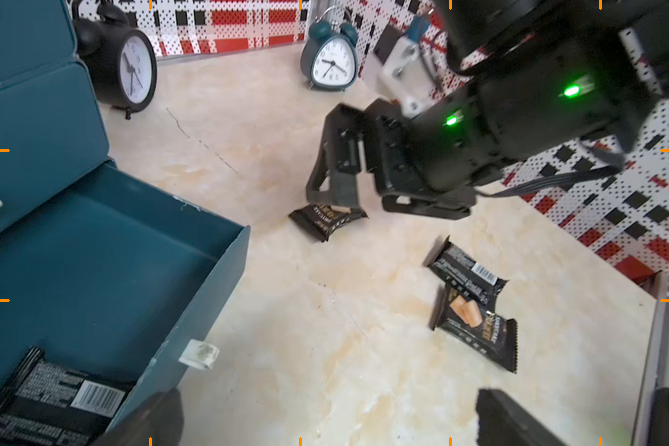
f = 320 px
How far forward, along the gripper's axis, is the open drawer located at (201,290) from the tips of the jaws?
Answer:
10.9 cm
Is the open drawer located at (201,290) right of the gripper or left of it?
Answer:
left
